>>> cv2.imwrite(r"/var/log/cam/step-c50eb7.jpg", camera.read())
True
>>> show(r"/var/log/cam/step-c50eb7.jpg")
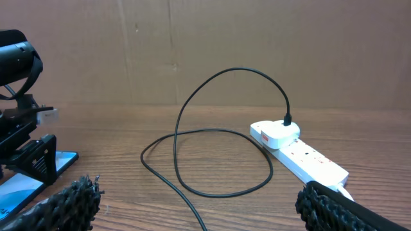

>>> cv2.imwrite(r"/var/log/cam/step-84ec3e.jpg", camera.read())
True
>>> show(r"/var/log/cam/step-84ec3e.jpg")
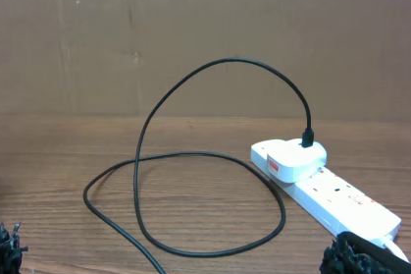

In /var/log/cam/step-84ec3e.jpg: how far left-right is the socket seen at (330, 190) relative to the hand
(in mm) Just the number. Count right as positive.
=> 171
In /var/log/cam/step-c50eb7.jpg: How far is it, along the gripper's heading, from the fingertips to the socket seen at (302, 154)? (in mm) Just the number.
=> 231
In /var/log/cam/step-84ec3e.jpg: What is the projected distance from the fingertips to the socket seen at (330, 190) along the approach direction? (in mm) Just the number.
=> 230
